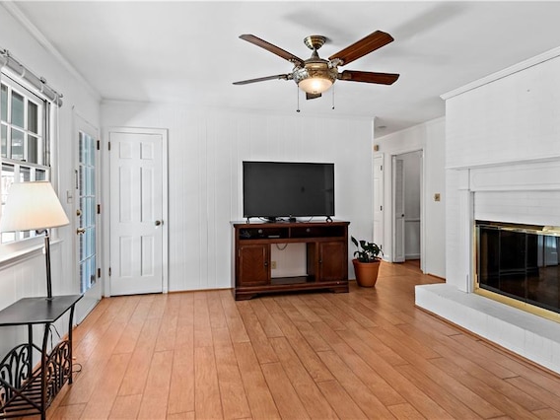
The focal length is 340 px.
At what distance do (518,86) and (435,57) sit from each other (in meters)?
0.88

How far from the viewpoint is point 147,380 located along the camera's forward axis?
7.59 feet

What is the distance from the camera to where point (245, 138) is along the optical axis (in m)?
4.68

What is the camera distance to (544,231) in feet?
10.2

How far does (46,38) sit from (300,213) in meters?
3.15

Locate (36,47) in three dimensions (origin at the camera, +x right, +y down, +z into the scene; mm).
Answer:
(-1811, -1208, 2492)

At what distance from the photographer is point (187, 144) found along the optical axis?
4.47 meters

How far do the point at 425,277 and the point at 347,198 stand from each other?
1754mm

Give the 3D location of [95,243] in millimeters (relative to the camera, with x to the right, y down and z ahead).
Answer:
(-2209, 394, 4022)

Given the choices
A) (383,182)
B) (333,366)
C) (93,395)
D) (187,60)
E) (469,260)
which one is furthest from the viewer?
(383,182)

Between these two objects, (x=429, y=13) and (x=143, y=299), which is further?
(x=143, y=299)

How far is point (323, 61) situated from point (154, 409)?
2.48 m

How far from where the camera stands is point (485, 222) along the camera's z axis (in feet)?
12.2

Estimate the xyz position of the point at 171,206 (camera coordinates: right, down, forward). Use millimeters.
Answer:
(-1416, -45, 4410)

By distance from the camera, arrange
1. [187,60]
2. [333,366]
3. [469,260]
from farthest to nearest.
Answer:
[469,260] → [187,60] → [333,366]

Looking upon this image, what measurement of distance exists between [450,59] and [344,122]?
206cm

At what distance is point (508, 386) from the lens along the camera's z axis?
2313 mm

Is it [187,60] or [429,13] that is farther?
[187,60]

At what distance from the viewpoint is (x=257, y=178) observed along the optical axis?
443 cm

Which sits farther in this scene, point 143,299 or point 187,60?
point 143,299

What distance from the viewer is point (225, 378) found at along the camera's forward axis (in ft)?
7.73

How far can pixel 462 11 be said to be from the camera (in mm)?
2293

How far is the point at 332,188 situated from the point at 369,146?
102 centimetres
